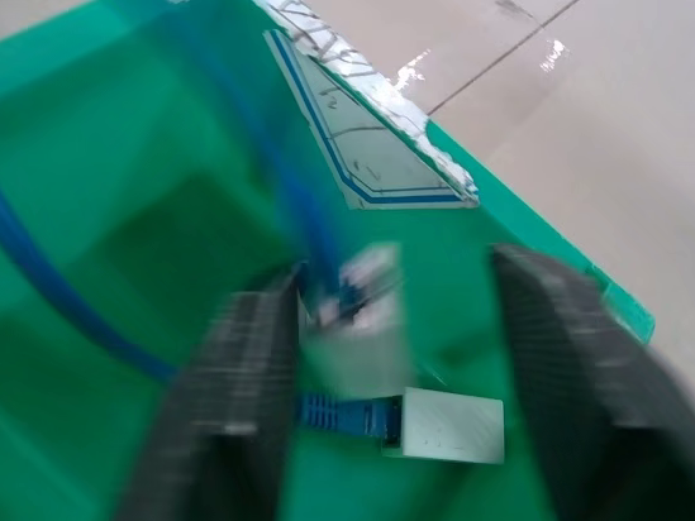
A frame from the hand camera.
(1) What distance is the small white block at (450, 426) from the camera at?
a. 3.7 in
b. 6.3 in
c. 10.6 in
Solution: b.
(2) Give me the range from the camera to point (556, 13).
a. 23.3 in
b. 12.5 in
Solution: b.
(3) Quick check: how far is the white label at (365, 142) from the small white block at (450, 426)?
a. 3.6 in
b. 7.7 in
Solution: a.
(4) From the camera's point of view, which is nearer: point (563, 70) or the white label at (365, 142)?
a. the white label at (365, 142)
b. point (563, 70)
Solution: a.
